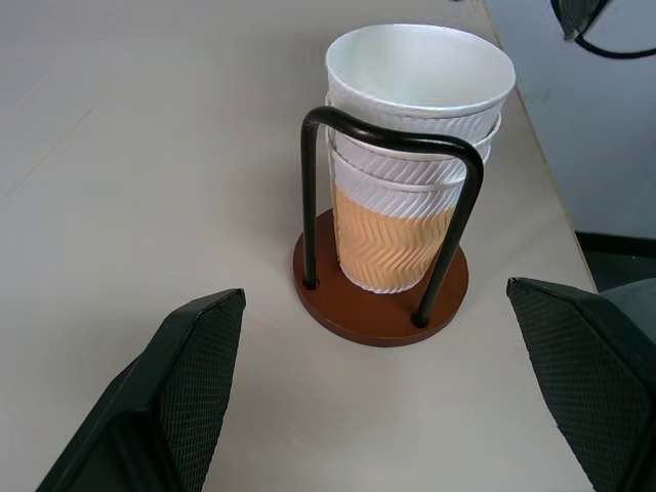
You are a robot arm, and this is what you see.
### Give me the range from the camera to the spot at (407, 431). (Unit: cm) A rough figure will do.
19cm

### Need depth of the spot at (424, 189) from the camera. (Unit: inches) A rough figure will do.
6in

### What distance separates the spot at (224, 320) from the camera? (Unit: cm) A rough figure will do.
9cm

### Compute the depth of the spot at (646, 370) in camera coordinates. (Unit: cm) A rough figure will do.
6cm

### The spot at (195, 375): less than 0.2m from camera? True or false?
true

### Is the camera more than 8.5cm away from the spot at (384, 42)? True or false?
true

